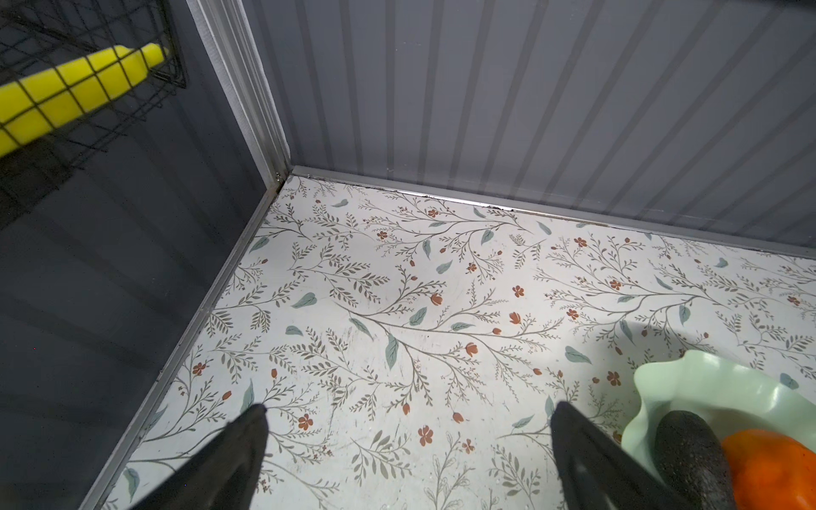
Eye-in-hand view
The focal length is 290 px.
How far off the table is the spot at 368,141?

Approx. 0.047 m

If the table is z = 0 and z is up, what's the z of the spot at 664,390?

Approx. 0.039 m

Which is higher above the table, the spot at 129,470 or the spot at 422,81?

The spot at 422,81

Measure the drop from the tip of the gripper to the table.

Approx. 0.243 m

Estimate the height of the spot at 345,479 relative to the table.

Approx. 0.000 m

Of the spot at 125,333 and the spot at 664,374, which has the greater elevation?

The spot at 664,374

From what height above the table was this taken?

Approx. 0.349 m

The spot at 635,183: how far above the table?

Approx. 0.049 m

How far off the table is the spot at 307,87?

Approx. 0.121 m

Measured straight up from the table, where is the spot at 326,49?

Approx. 0.174 m

